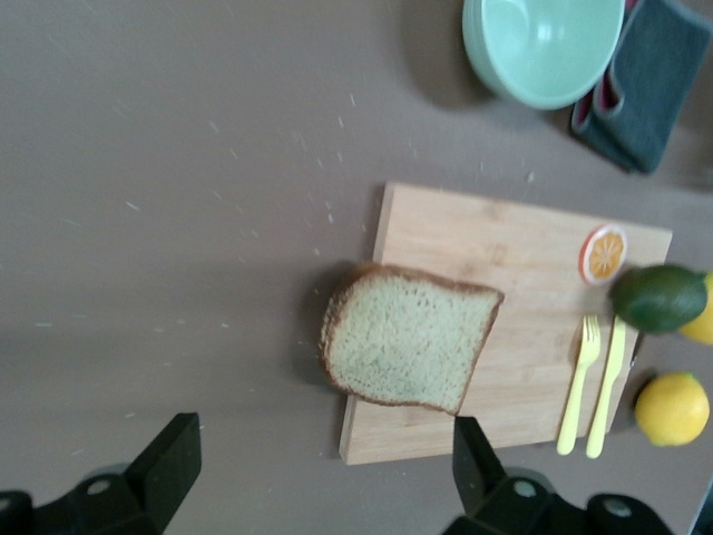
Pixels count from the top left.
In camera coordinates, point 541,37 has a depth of 32.6 cm.
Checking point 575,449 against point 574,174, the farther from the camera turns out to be point 575,449.
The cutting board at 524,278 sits 38.5 cm from the camera.
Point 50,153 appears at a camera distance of 24.9 cm.
